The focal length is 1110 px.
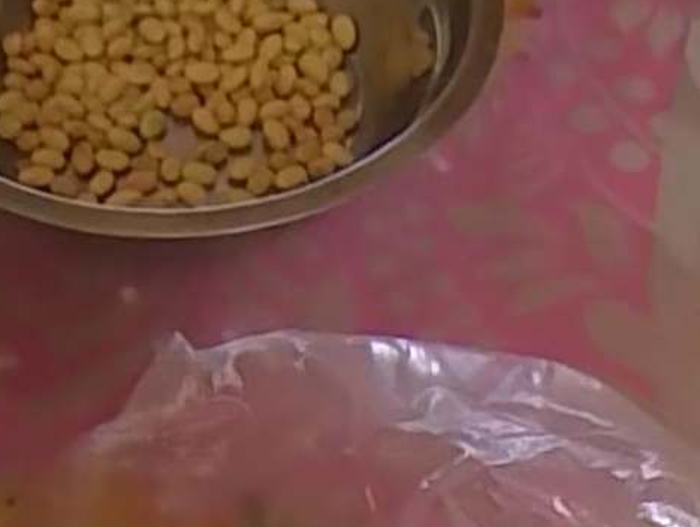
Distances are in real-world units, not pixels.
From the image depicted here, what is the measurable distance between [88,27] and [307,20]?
0.221 ft

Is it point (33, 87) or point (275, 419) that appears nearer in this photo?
point (275, 419)

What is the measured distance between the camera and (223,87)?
0.335 metres

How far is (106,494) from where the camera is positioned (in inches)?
8.35

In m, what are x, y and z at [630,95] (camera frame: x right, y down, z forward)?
(0.086, -0.051, 0.357)

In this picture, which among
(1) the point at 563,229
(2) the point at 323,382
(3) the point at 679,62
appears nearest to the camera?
(2) the point at 323,382

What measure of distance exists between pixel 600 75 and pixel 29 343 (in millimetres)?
198

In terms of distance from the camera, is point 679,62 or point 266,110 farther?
point 679,62

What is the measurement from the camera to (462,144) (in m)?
0.339

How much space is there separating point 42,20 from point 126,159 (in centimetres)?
6.0

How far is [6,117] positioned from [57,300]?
64mm

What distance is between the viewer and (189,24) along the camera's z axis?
345 millimetres

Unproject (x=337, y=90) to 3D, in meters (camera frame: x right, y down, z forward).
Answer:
(-0.004, -0.052, 0.341)

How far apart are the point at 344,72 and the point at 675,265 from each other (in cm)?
11.3

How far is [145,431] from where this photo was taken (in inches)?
8.26

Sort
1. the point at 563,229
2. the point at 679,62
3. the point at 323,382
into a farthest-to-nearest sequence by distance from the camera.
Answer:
the point at 679,62
the point at 563,229
the point at 323,382

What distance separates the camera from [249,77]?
33.7cm

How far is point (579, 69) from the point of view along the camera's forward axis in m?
0.368

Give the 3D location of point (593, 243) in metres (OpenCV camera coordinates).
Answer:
(0.068, -0.005, 0.324)

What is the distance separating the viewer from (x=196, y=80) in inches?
13.25

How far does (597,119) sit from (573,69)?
0.078ft

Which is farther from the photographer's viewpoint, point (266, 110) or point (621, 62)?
point (621, 62)

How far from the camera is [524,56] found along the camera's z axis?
0.367 m
